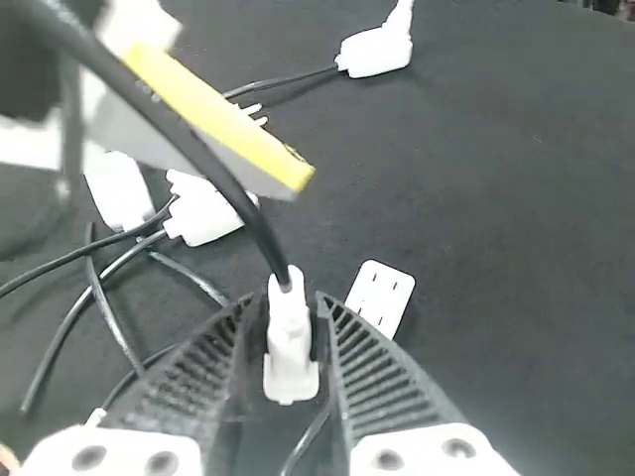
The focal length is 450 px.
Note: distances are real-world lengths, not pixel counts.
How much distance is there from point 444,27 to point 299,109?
0.14 metres

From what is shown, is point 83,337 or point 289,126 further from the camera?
point 289,126

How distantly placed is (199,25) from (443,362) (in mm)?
323

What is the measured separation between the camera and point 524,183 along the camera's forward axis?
29.0 cm

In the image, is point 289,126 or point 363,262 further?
point 289,126

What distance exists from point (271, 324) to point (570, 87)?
1.024 feet

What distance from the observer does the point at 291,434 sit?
226 millimetres

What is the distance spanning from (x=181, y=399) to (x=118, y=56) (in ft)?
0.22

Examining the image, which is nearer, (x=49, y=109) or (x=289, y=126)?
(x=49, y=109)

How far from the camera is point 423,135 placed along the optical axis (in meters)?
0.31

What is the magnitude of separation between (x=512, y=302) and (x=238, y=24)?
0.986 ft

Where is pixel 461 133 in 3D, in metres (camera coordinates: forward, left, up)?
(0.311, -0.103, 0.068)

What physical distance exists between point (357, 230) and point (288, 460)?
132 millimetres

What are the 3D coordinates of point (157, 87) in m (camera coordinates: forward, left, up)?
(0.092, 0.031, 0.029)

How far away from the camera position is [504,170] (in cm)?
29.5

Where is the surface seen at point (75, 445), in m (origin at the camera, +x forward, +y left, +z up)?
(0.072, 0.038, -0.034)

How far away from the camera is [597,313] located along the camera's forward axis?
24.9cm

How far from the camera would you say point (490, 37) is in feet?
1.16

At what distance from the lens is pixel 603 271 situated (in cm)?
26.0

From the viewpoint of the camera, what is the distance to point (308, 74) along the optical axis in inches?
13.41

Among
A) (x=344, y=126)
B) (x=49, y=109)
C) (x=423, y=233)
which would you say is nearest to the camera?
(x=49, y=109)

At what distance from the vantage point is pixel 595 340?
0.794 feet

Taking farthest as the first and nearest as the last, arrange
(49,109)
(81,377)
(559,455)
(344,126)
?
(344,126) → (81,377) → (559,455) → (49,109)
